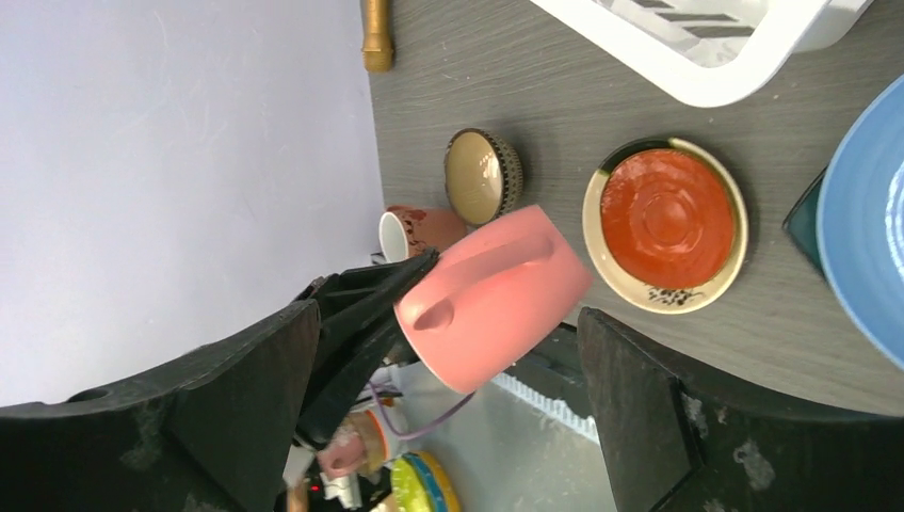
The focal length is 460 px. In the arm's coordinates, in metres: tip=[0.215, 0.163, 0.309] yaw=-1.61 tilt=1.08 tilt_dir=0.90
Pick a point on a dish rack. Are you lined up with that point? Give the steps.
Dish rack: pixel (707, 47)
Going straight down, the gripper lands at: (807, 208)
Offset right in the image ≈ -0.030 m
Offset up in the image ≈ 0.090 m
Image right, in the arm's axes = (cos(yaw), sin(yaw)) = (cos(-1.61), sin(-1.61)) = (-0.039, -0.999)
Image up, in the arm's axes = (-sin(yaw), cos(yaw)) = (0.999, -0.039)
Move = offset right * image right + offset up * image up = -0.030 * (-0.039, -0.999) + 0.090 * (0.999, -0.039) = (0.091, 0.026) m
Goal = tip + move = (0.215, 0.163) + (0.091, 0.026) = (0.306, 0.189) m
Distance to move = sqrt(0.091^2 + 0.026^2) = 0.095 m
Lined up (within 0.02 m)? 0.095 >= 0.02, so no
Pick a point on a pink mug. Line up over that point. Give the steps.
Pink mug: pixel (506, 283)
Going straight down, the gripper lands at: (807, 208)
Offset right in the image ≈ -0.061 m
Offset up in the image ≈ -0.029 m
Image right, in the arm's axes = (cos(yaw), sin(yaw)) = (cos(-1.61), sin(-1.61)) = (-0.039, -0.999)
Image up, in the arm's axes = (-sin(yaw), cos(yaw)) = (0.999, -0.039)
Move = offset right * image right + offset up * image up = -0.061 * (-0.039, -0.999) + (-0.029) * (0.999, -0.039) = (-0.027, 0.062) m
Goal = tip + move = (0.215, 0.163) + (-0.027, 0.062) = (0.188, 0.225) m
Distance to move = sqrt((-0.027)^2 + 0.062^2) = 0.068 m
Already lined up (within 0.02 m)? 0.068 >= 0.02, so no
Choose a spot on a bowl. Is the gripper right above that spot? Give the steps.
Bowl: pixel (657, 298)
Going straight down, the gripper lands at: (807, 208)
Offset right in the image ≈ -0.097 m
Offset up in the image ≈ -0.102 m
Image right, in the arm's axes = (cos(yaw), sin(yaw)) = (cos(-1.61), sin(-1.61)) = (-0.039, -0.999)
Image up, in the arm's axes = (-sin(yaw), cos(yaw)) = (0.999, -0.039)
Move = offset right * image right + offset up * image up = -0.097 * (-0.039, -0.999) + (-0.102) * (0.999, -0.039) = (-0.098, 0.101) m
Goal = tip + move = (0.215, 0.163) + (-0.098, 0.101) = (0.117, 0.264) m
Distance to move = sqrt((-0.098)^2 + 0.101^2) = 0.141 m
Lined up (within 0.02 m)? 0.141 >= 0.02, so no
